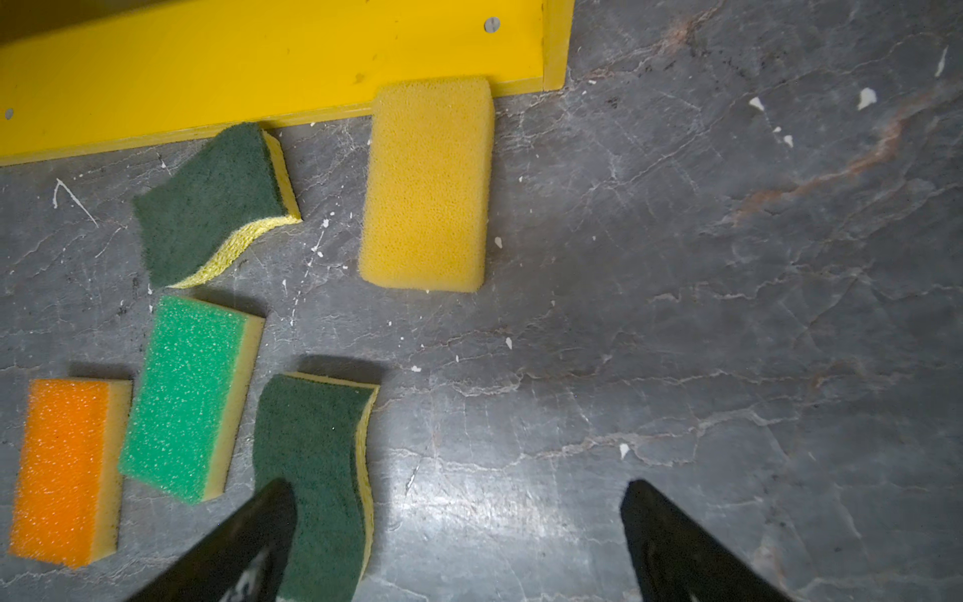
If you slide a sheet of paper up over the printed photo from its bottom edge, which of the bright green sponge at (205, 339) or the yellow sponge at (433, 126) gets hidden first?
the bright green sponge

If a detector's box slid from the bright green sponge at (205, 339) onto the yellow sponge at (433, 126) by mistake, did it slide left or right?
right

Using the usual image convention with the origin at the top-left corner, which has a greater row index: the dark green sponge at (225, 197) or the orange sponge at (68, 481)?
the orange sponge

If a wipe transition reveals the image starting from the left edge, is the gripper revealed after or before the bright green sponge at (205, 339)?
after

